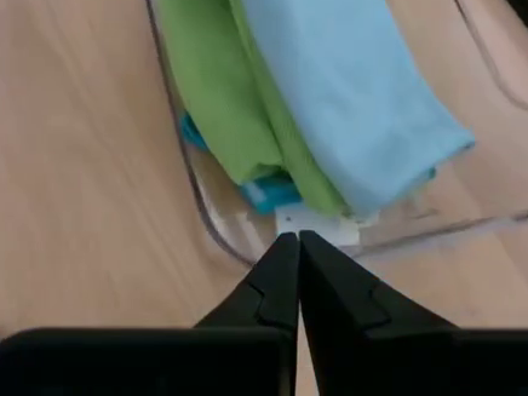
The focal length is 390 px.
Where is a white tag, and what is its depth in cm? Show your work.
Location: (298, 218)
Edge pixels: (275, 216), (359, 233)
Apparent size = sqrt((359 - 275)^2 + (233 - 216)^2) = 86 px
Physical size ≈ 5.4 cm
Depth = focal length * physical size / apparent size = 390 * 5.4 / 86 = 24.5 cm
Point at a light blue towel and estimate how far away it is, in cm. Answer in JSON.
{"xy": [382, 131], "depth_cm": 18.5}
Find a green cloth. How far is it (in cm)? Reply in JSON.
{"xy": [225, 85], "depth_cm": 20.8}
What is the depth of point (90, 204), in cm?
21.9
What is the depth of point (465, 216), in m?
0.272
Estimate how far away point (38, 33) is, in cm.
24.6
